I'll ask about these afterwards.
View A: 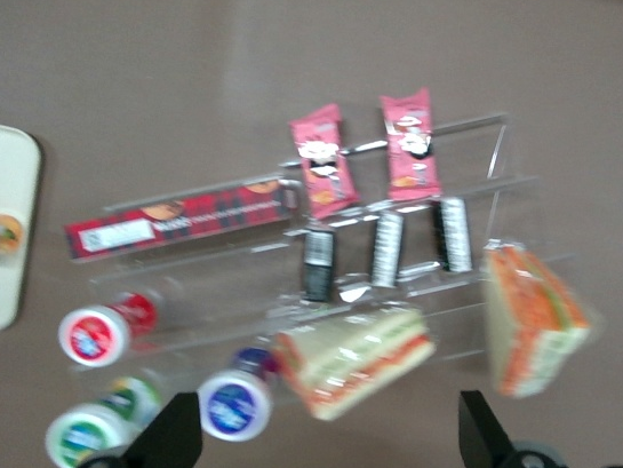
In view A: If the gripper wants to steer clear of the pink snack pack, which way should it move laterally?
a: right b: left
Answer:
b
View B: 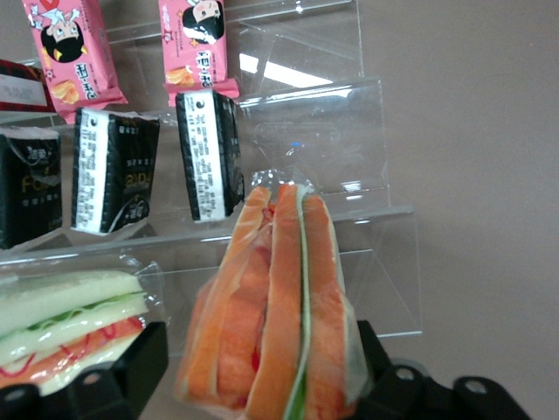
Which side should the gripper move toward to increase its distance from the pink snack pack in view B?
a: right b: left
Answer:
a
